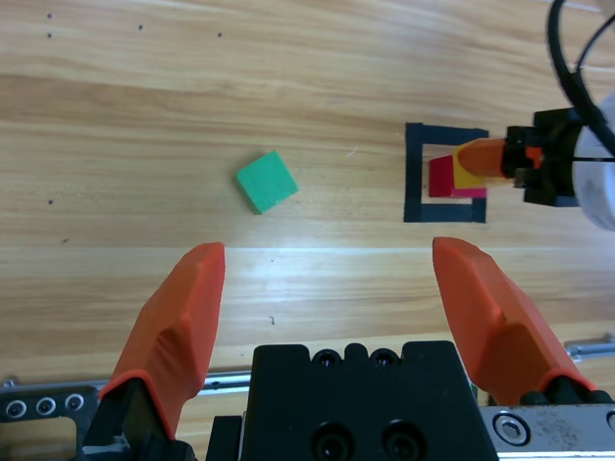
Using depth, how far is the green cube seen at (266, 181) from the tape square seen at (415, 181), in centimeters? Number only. 16.8
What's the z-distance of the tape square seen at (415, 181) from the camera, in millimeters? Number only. 403
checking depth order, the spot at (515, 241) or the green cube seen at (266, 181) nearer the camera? green cube seen at (266, 181)
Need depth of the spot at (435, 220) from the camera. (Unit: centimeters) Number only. 41.1
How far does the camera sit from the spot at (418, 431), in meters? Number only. 0.063
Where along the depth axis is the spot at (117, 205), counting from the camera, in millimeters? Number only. 330
